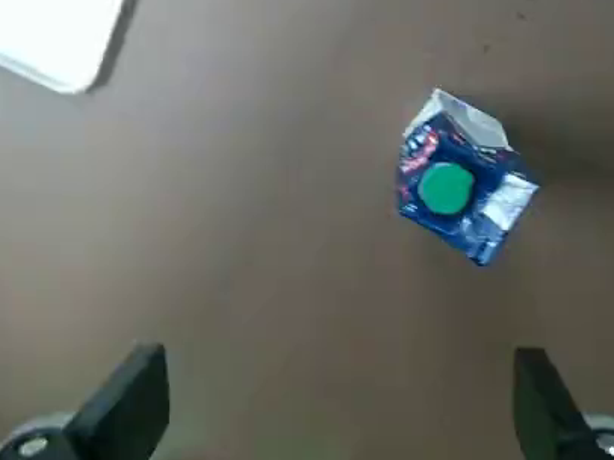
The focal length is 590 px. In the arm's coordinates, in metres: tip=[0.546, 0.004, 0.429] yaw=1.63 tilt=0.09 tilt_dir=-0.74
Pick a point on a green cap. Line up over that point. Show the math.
Green cap: at (446, 182)
Spot straight below the gripper: (398, 125)
Error right in the picture ≈ 0.038 m
Error up in the picture ≈ -0.010 m
Picture right, in the arm's axes = (cos(yaw), sin(yaw)) = (cos(1.63), sin(1.63)) = (-0.059, 0.998)
Picture up, in the arm's axes = (-sin(yaw), cos(yaw)) = (-0.998, -0.059)
Move = error right × picture right + error up × picture up = 0.038 × (-0.059, 0.998) + (-0.010) × (-0.998, -0.059) = (0.008, 0.039) m
Target = tip + move = (0.546, 0.004) + (0.008, 0.039) = (0.554, 0.043) m
Length of the move = √(0.008² + 0.039²) = 0.040 m
Lined up before the move (within 0.02 m)? 0.040 ≥ 0.02, so no
